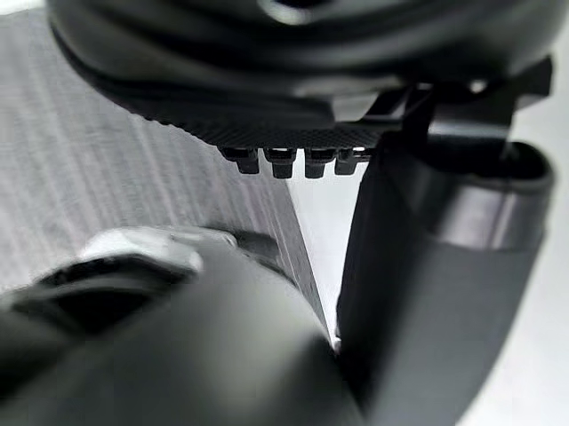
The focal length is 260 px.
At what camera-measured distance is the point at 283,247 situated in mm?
665

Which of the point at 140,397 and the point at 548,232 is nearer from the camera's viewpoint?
the point at 140,397

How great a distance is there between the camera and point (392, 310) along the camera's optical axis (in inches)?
2.08

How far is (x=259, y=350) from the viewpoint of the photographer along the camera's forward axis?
6.1 cm

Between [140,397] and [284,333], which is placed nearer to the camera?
[140,397]

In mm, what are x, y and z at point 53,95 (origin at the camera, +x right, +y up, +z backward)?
(-525, 284, -563)

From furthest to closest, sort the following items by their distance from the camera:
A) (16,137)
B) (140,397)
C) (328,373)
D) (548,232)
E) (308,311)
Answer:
(16,137) > (548,232) > (308,311) > (328,373) > (140,397)

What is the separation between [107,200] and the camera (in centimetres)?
58.2

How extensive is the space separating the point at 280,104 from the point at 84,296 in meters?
0.063

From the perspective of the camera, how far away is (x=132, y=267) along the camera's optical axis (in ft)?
0.272

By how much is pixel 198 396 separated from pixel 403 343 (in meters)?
0.040

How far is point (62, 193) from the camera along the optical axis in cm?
56.6

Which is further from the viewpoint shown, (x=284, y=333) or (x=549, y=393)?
(x=549, y=393)

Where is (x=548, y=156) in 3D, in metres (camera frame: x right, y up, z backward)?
(0.156, 0.043, -0.161)

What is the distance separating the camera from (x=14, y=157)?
0.547 m

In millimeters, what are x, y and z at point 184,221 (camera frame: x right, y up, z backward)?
(-260, 11, -614)

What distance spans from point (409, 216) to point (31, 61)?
0.848 m

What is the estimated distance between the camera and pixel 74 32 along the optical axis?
4.2cm

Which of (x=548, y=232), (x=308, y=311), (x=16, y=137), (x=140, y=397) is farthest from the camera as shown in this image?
(x=16, y=137)

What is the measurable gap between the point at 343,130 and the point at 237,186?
0.600 metres

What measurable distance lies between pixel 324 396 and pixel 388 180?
0.050 m

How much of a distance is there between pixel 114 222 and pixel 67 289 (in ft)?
2.058

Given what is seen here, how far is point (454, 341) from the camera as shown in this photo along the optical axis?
0.050m
